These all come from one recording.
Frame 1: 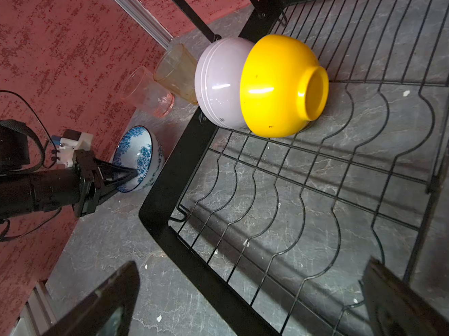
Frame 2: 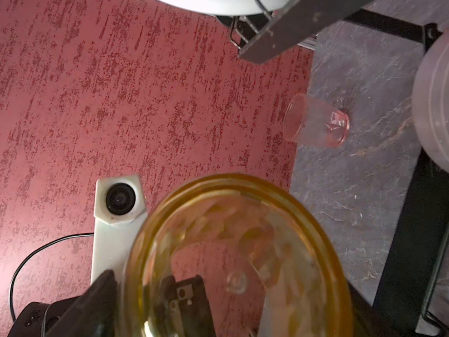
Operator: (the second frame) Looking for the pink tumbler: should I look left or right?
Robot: Right
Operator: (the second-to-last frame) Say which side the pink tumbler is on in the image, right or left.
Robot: Left
